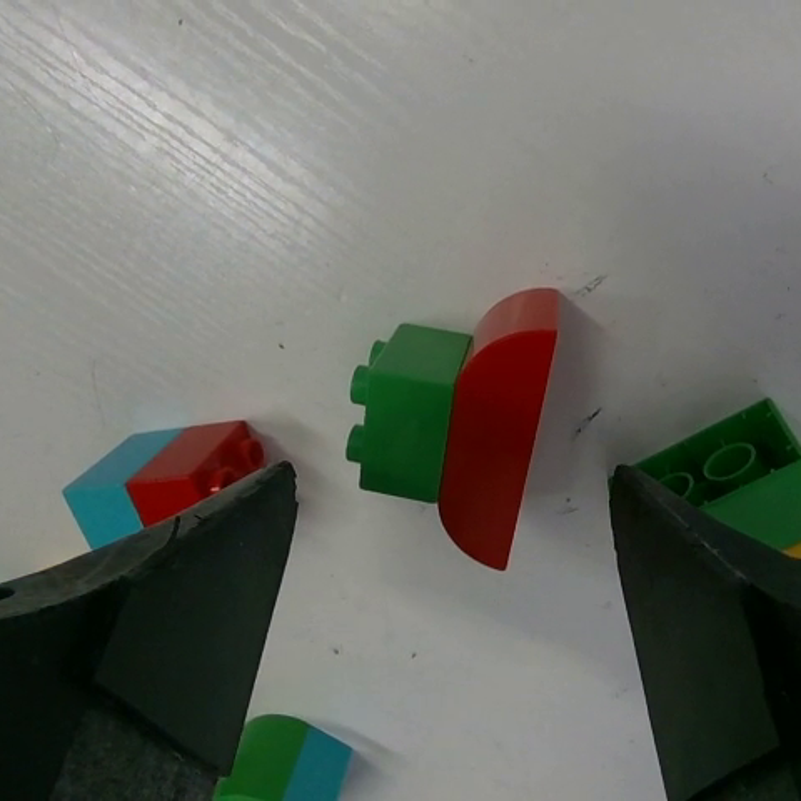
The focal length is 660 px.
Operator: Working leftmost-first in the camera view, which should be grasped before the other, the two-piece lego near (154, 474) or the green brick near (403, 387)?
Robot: the two-piece lego
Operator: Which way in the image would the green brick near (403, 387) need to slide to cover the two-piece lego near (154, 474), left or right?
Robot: left
